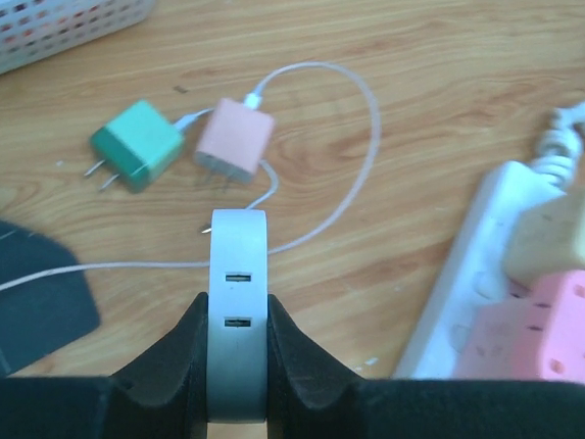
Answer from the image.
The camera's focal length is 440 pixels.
Let me know the depth of the pink cube at (236,136).
28.5cm.
Is the pink cube at (236,136) more than 2cm in width? (yes/no)
Yes.
